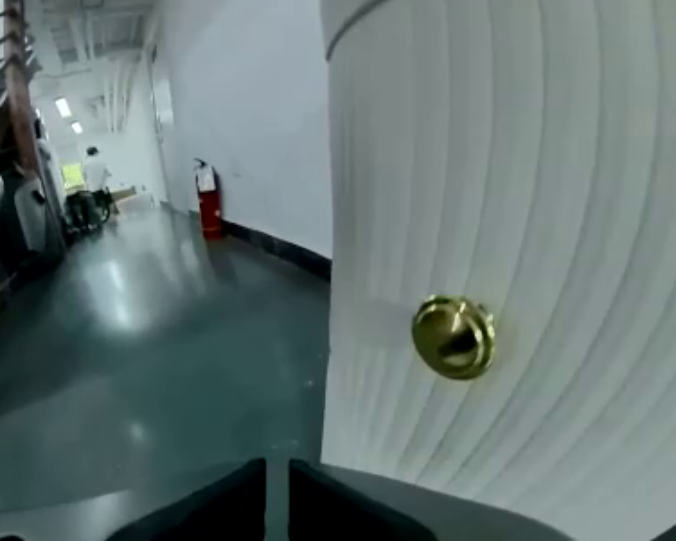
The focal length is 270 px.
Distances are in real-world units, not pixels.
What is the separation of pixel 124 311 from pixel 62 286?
2.537 ft

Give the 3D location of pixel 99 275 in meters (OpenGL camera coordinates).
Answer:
(-1.283, 0.034, -1.149)

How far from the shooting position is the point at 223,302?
0.86m

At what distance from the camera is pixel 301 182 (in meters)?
1.03

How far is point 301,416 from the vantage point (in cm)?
44.6

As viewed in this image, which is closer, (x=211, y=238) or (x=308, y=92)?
(x=308, y=92)

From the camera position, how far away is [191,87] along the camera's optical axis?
1646 millimetres

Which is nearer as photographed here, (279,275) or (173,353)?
(173,353)

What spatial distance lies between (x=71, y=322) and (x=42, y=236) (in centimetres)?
136.2

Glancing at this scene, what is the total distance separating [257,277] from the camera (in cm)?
106.9

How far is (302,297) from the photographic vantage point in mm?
902

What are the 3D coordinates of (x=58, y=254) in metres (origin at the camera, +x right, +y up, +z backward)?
(-2.159, 0.262, -1.489)

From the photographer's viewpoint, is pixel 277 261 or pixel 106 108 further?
pixel 106 108

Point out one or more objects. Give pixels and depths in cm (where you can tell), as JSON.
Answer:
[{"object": "floor", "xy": [153, 345], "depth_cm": 61.5}, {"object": "brass knob", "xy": [453, 335]}, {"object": "ribbed white drawer", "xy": [603, 186]}]

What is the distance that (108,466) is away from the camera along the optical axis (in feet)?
0.91

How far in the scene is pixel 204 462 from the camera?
329 mm

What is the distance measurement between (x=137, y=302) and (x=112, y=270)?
0.62 m

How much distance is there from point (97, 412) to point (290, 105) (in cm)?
112.8
